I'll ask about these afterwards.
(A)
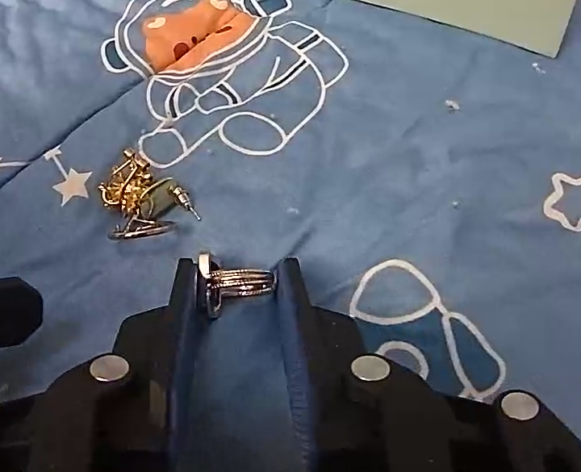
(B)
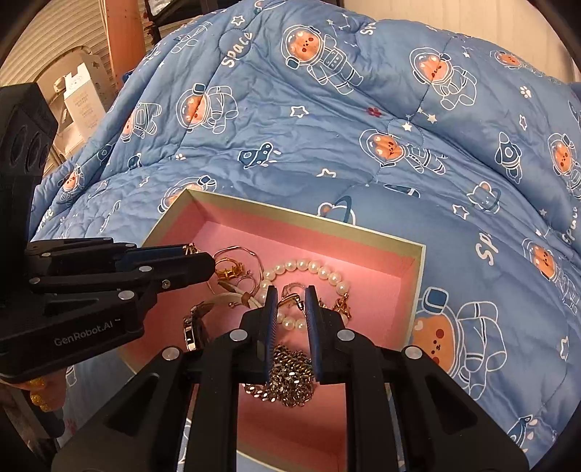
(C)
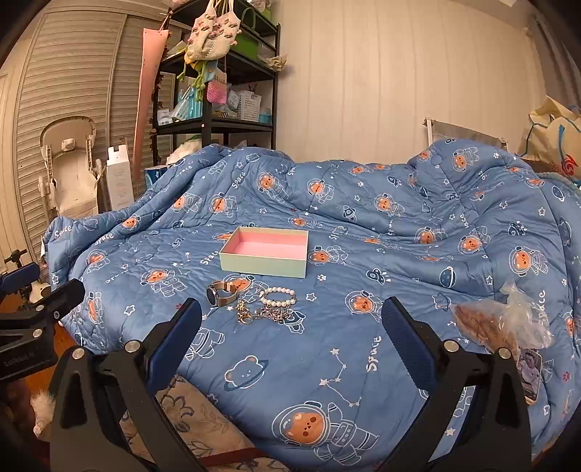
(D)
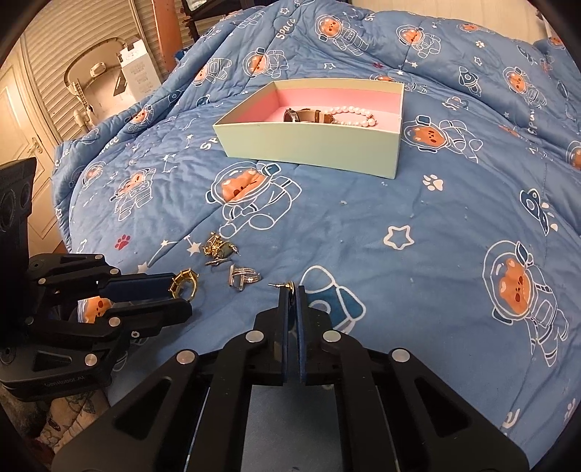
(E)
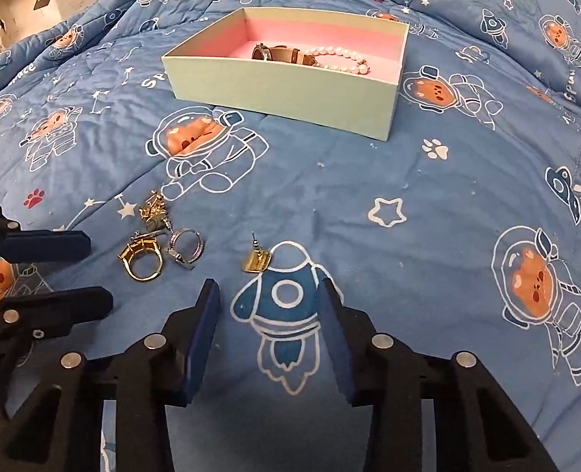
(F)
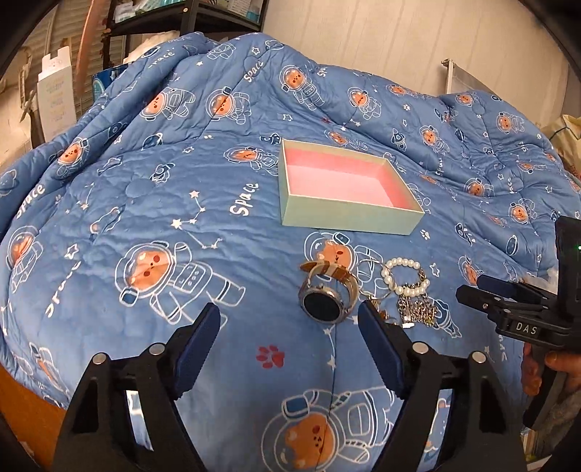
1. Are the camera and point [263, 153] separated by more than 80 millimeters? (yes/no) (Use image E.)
Yes.
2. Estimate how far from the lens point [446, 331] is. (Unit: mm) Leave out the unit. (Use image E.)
117
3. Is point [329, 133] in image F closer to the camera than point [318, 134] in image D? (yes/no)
No.
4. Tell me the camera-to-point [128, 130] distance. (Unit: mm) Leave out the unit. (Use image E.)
209
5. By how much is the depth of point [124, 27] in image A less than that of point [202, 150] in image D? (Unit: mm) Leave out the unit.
96
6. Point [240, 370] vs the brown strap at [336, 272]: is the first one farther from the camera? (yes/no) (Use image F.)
No.
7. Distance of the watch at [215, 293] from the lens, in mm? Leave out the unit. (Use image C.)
386
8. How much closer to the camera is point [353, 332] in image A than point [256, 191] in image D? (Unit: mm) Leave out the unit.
102
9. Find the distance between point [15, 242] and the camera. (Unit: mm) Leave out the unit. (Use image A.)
135
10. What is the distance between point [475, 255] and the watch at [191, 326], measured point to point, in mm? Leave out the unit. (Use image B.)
221
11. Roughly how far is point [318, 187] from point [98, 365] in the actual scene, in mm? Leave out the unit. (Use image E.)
141
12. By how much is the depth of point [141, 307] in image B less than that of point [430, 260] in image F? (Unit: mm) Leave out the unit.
205
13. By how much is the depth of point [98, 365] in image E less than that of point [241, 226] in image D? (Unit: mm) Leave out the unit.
109
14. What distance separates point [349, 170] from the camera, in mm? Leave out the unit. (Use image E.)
174
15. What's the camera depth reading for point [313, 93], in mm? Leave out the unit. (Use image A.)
160
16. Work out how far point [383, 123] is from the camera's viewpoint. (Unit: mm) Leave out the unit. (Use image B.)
271
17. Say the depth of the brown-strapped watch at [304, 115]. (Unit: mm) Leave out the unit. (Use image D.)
255
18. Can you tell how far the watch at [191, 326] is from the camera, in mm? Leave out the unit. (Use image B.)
126
